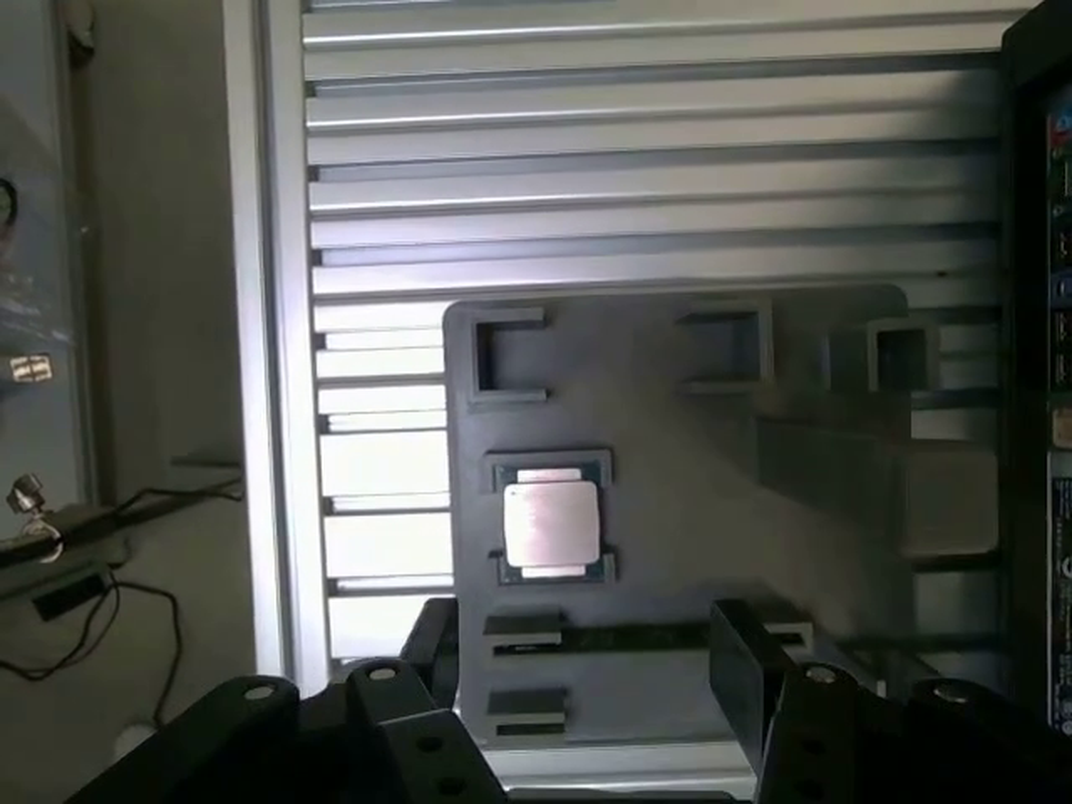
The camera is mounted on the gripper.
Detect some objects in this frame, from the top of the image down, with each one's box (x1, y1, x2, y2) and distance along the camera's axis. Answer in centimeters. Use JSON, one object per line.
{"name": "black computer case", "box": [1000, 0, 1072, 734], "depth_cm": 29.1}
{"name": "gray plastic tray", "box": [444, 286, 988, 745], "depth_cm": 30.5}
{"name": "silver CPU chip", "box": [504, 481, 600, 576], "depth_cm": 29.0}

